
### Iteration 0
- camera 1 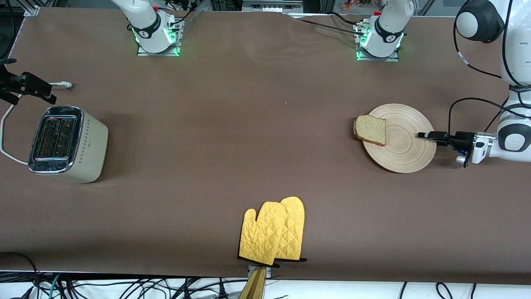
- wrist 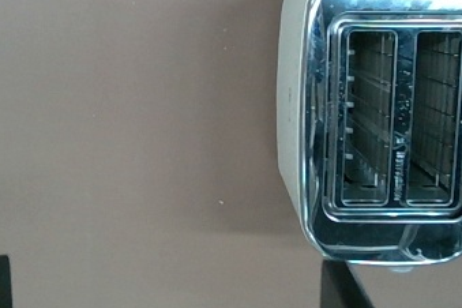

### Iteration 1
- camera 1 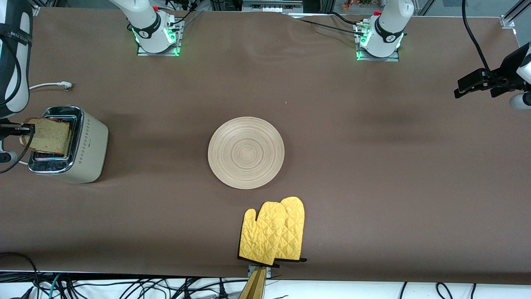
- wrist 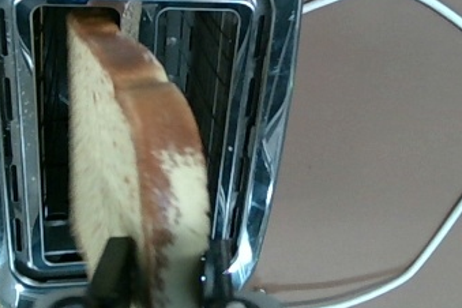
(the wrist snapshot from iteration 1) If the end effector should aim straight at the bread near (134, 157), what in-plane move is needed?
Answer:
That's 0.4 inches left and 1.4 inches up.
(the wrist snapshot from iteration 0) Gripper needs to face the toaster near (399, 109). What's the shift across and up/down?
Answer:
Shift it 6.5 inches right and 0.2 inches up.
